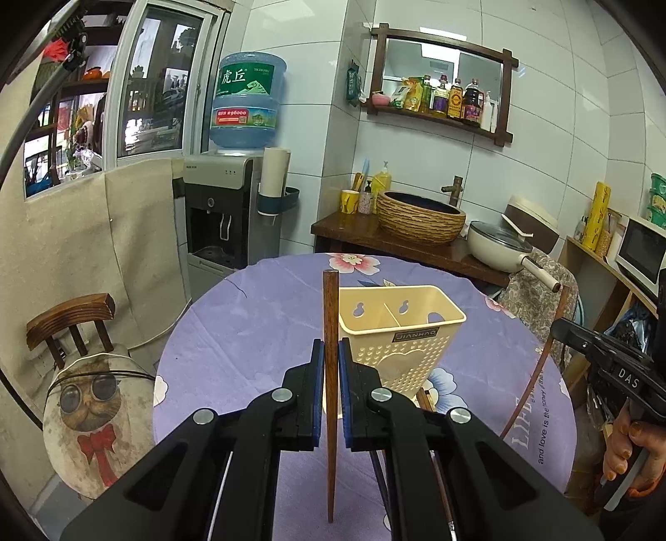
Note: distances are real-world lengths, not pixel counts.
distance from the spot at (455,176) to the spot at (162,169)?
1.258m
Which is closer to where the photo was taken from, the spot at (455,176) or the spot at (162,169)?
the spot at (162,169)
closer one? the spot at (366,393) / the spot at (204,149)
the spot at (366,393)
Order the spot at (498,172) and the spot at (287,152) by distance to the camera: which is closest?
the spot at (287,152)
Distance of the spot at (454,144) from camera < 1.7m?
yep
